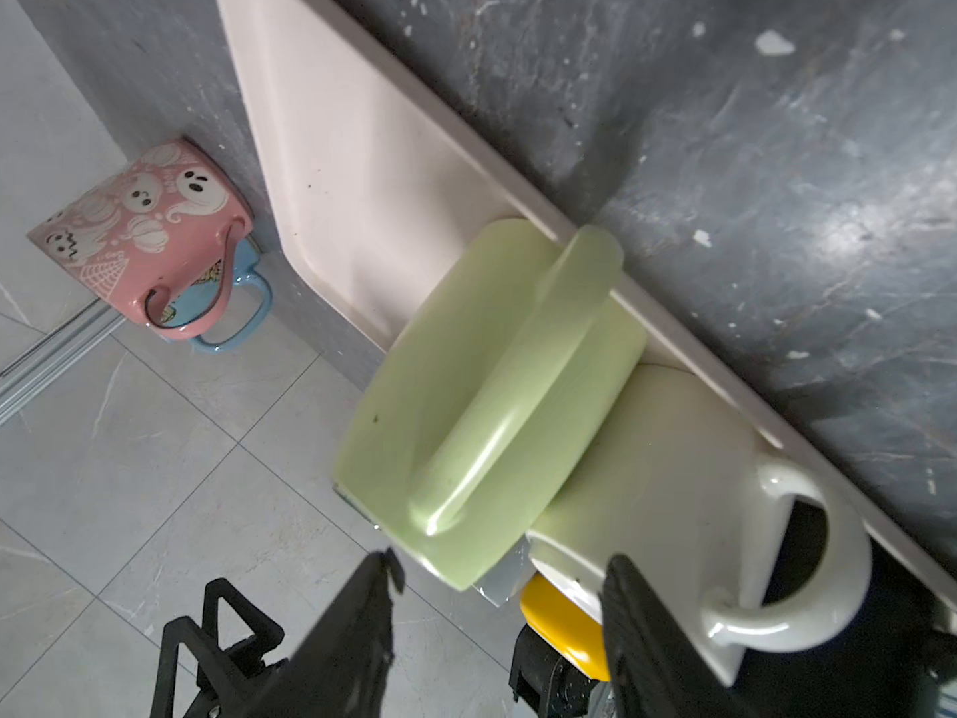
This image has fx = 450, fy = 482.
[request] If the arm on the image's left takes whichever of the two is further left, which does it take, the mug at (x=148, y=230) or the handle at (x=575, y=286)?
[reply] the mug
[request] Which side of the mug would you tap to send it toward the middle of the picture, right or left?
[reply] left
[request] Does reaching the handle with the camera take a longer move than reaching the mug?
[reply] no
